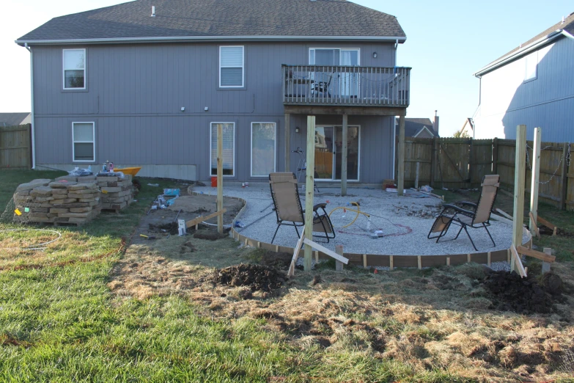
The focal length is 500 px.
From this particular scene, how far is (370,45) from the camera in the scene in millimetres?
16062

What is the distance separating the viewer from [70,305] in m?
4.30

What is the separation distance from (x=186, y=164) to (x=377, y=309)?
13.1m

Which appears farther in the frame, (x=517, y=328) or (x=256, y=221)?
(x=256, y=221)

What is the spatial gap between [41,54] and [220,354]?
16.7 meters

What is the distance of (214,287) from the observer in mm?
5129

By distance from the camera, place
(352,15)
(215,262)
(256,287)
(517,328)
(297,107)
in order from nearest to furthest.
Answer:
(517,328)
(256,287)
(215,262)
(297,107)
(352,15)

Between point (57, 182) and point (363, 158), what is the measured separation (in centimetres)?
988

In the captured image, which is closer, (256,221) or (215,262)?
(215,262)

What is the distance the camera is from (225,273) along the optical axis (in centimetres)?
541

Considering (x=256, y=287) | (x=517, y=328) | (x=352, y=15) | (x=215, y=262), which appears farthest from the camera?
(x=352, y=15)

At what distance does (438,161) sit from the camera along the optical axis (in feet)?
55.5

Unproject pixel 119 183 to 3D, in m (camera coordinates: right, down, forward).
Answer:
(-3.43, -0.16, 10.23)

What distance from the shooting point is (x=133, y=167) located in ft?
50.2

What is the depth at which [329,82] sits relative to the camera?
14766mm

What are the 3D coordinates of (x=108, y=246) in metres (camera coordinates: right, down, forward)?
(-2.52, 0.77, 7.02)

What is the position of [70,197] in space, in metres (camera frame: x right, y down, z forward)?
(-3.82, 0.11, 8.79)

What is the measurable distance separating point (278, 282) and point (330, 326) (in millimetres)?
1311

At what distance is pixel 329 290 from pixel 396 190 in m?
10.6

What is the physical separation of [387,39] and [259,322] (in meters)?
13.3

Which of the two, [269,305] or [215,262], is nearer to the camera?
[269,305]

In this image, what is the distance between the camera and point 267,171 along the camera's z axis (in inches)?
653

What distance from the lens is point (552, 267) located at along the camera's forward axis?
6215 mm
